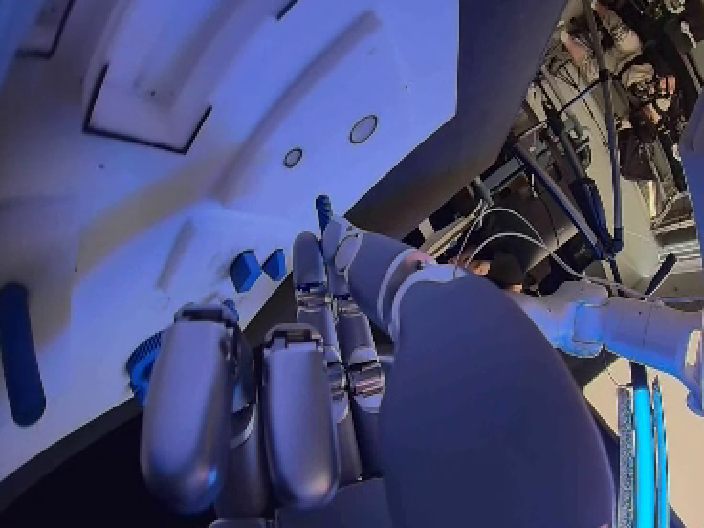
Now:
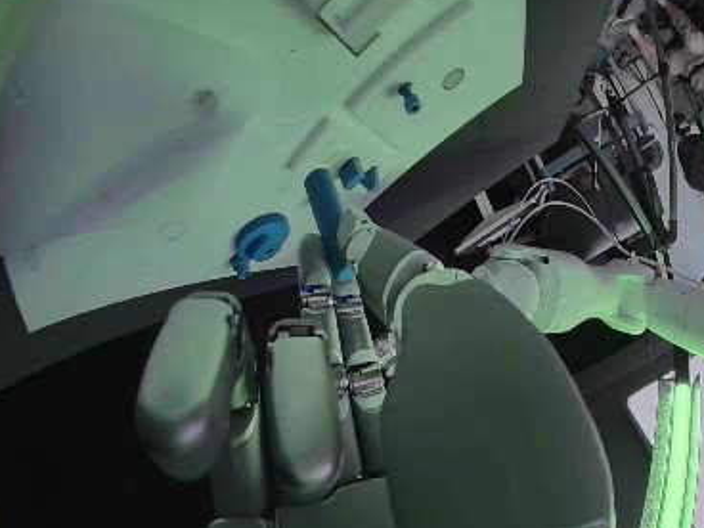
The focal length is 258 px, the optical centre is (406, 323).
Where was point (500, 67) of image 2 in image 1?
[429, 101]
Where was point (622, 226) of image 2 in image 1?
[562, 231]
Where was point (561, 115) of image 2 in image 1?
[500, 137]
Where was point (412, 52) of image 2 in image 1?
[292, 109]
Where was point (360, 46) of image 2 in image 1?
[188, 137]
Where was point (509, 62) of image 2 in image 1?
[441, 94]
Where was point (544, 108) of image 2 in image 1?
[482, 135]
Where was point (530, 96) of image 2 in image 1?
[467, 126]
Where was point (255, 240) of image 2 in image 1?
[149, 361]
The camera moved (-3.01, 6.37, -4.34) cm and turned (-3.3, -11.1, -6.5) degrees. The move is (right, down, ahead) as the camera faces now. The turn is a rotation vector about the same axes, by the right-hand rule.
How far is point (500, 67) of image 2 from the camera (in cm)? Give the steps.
In image 1: (429, 101)
Lens distortion: too large to triangulate
Estimated depth ≈ 21.0 cm
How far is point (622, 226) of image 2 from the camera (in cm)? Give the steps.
In image 1: (562, 231)
Lens distortion: too large to triangulate
Estimated depth ≈ 115.3 cm
